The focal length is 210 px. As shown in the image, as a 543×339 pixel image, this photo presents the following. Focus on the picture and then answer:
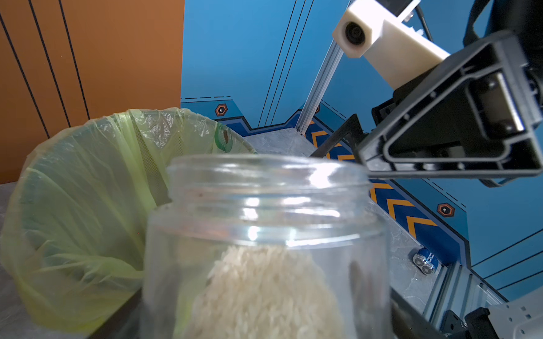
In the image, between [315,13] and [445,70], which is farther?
[315,13]

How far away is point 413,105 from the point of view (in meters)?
0.107

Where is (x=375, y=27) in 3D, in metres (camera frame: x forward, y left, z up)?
(0.148, -0.075, 0.097)

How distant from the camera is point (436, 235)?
72.9cm

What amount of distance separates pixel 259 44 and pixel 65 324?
2.134 feet

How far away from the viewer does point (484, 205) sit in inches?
24.48

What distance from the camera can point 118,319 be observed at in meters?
0.063

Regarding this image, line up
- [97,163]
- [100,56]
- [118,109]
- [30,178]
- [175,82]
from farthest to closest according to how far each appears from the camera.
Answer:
1. [175,82]
2. [118,109]
3. [100,56]
4. [97,163]
5. [30,178]

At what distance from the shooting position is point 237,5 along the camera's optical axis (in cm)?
49.2

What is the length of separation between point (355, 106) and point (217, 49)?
0.562 meters

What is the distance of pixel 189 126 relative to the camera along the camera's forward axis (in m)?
0.308

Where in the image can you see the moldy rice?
[265, 293]

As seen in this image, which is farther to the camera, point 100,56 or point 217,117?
point 217,117

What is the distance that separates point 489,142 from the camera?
10.4 centimetres

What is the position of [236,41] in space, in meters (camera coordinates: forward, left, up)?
(0.549, 0.097, 0.327)

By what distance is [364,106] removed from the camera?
2.622 feet

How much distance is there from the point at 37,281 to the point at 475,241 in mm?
947

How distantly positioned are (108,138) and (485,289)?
1.004 m
